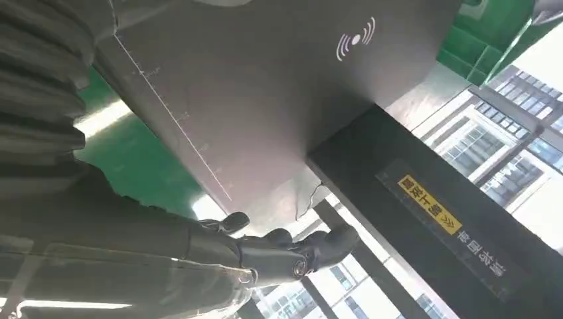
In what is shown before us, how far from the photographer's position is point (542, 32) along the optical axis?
1.546 feet

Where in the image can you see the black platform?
(265, 99)

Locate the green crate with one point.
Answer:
(490, 32)
